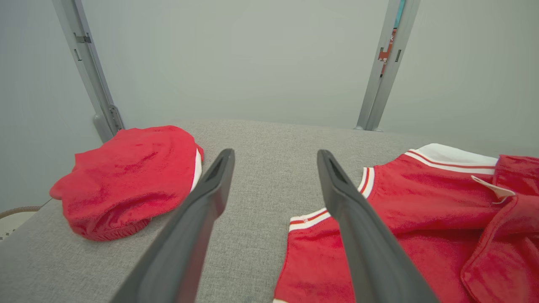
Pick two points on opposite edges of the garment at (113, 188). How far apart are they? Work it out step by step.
Physical size ≈ 16.2 cm
Edges: (66, 218), (192, 138)
Size in the image = √((192 − 66)² + (218 − 138)²) = 149 px
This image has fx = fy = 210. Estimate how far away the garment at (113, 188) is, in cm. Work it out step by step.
Distance = focal length × physical size ÷ size in the image = 210 × 16.2 ÷ 149 = 22.8 cm
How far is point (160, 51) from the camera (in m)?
0.68
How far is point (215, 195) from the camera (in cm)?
7.9
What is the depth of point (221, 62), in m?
0.67
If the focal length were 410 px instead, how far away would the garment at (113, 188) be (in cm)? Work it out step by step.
Distance = focal length × physical size ÷ size in the image = 410 × 16.2 ÷ 149 = 44.6 cm
